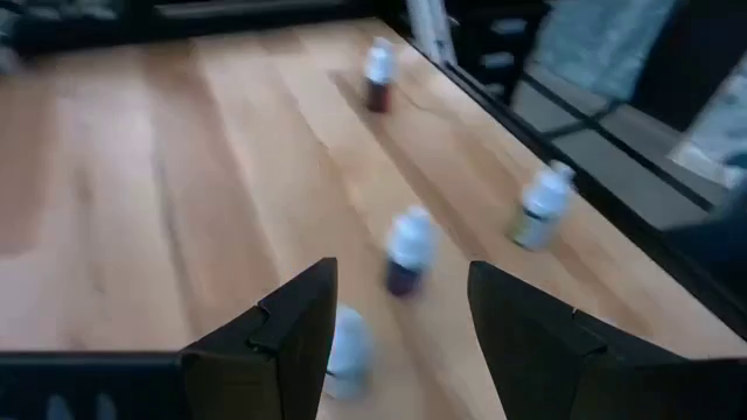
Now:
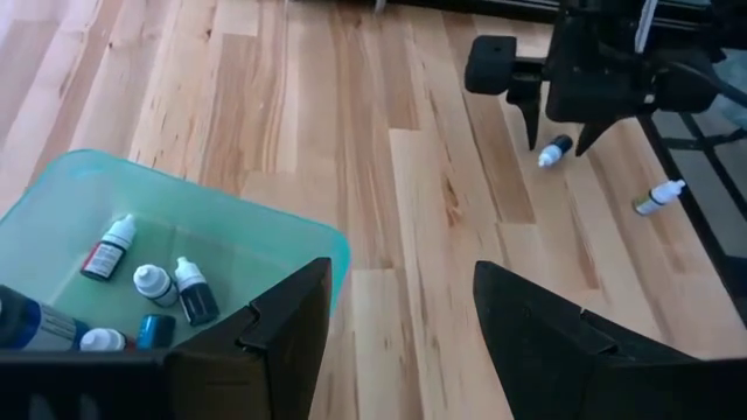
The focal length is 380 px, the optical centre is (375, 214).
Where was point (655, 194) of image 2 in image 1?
[532, 205]
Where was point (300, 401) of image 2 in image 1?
on the gripper
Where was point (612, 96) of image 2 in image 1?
moved
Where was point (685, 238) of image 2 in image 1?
[622, 259]
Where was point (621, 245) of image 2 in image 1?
hidden
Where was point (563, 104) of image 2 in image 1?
moved
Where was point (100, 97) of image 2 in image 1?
out of view
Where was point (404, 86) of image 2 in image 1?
[23, 172]
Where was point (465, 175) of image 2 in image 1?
[133, 312]
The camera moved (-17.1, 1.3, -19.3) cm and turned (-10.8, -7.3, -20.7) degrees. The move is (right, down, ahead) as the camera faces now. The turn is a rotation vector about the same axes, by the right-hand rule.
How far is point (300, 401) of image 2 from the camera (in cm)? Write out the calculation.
Same point in image 1: it moves with the camera, so can't triangulate
Depth ~ 7.5 cm
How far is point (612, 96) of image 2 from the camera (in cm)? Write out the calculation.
Same point in image 1: it moved, so can't triangulate
Depth ~ 27.0 cm
